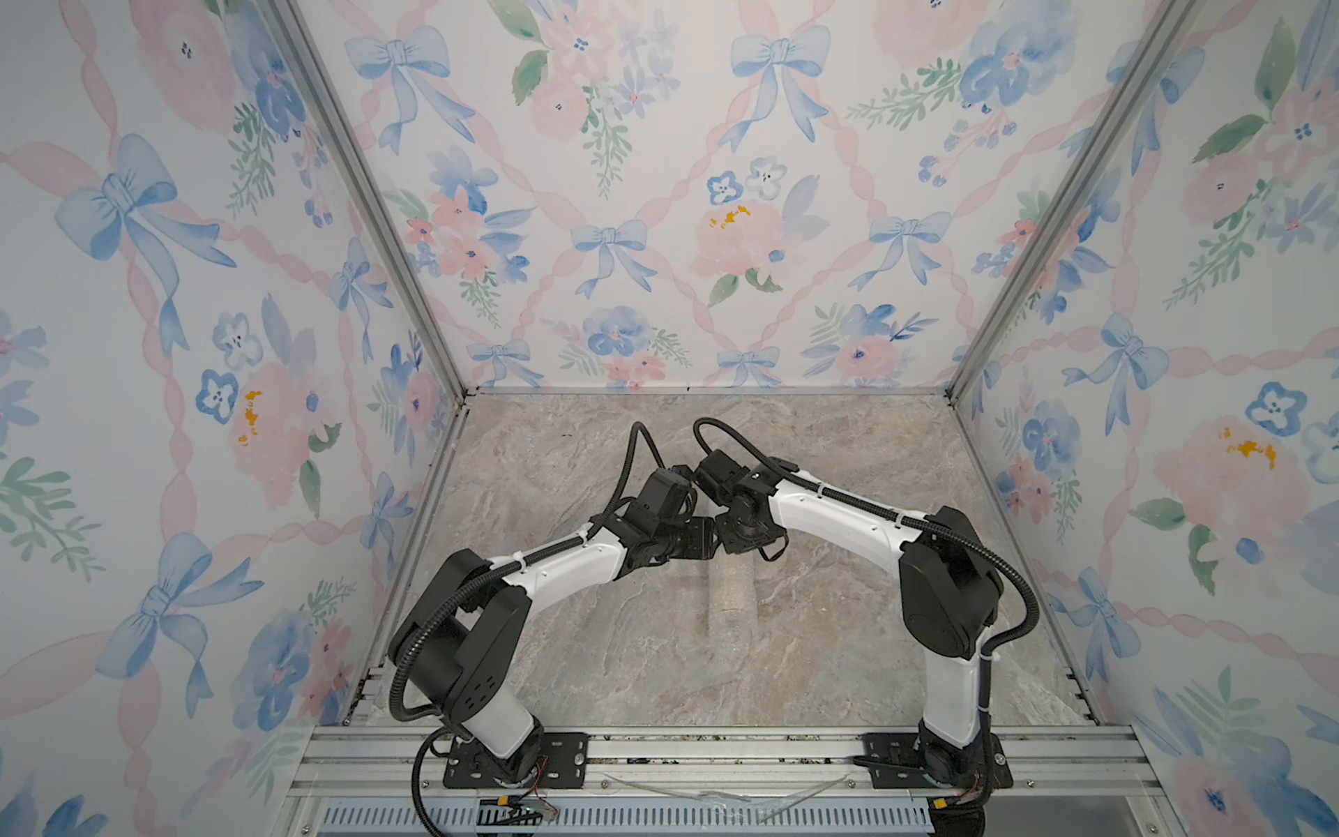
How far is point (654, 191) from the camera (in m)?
0.91
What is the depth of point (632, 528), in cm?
68.5
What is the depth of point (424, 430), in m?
1.13
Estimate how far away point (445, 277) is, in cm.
102.3
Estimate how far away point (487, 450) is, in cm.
111.4
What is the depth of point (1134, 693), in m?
0.75
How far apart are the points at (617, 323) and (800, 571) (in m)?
0.63
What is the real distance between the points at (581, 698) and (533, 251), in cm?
79.7
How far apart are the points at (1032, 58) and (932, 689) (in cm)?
89.2
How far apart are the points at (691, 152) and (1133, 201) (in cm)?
68.3
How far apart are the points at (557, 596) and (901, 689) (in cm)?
59.8
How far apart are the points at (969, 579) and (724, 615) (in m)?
0.40
